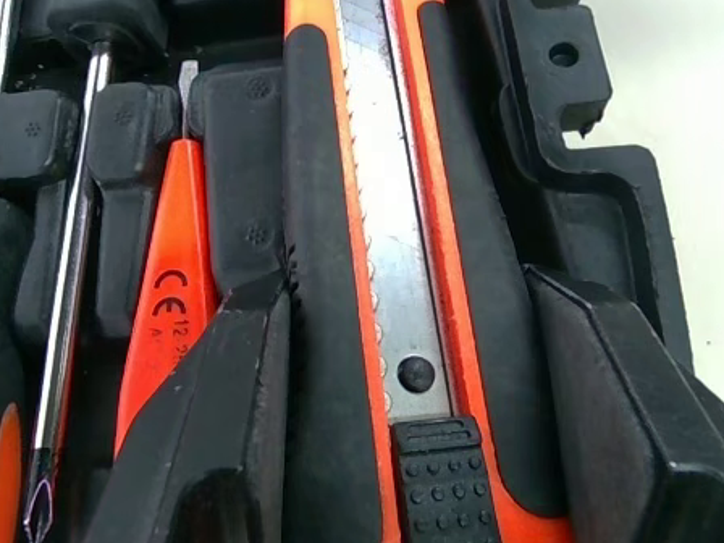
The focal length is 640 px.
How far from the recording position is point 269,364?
0.07 meters

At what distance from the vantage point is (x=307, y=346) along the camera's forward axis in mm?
85

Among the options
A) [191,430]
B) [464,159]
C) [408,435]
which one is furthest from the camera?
[464,159]

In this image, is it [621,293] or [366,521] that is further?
[621,293]

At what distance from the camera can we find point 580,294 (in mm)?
79

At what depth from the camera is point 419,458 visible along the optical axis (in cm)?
8.1

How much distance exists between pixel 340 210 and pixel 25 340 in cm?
6.3

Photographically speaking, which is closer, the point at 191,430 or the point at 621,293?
the point at 191,430

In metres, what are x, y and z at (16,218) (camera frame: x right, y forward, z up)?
(-0.063, 0.116, 0.010)

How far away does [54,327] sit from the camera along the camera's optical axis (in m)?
0.11

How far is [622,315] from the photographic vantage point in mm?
73

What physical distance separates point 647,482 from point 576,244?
0.05 m

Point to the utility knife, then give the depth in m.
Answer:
(390, 239), 0.096 m

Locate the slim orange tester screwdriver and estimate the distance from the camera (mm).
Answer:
(175, 273), 107 mm

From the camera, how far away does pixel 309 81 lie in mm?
110

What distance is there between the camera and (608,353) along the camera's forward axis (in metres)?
0.07

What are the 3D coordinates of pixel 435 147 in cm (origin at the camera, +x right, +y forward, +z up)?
(1.1, 10.0, 1.9)
